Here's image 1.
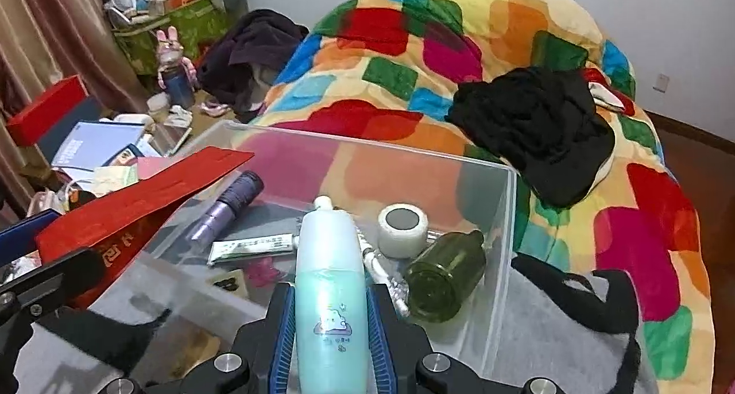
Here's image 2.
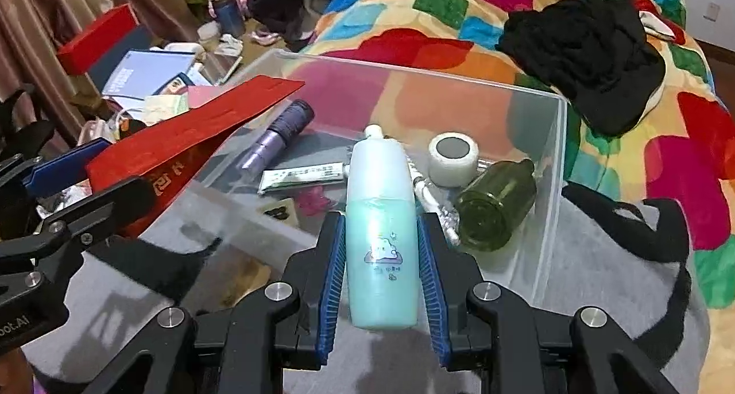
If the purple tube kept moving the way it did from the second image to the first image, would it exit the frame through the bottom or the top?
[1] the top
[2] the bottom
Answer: [2] the bottom
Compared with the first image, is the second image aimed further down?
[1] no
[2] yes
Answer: [2] yes
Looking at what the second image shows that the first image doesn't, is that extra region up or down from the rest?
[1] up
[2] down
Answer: [2] down
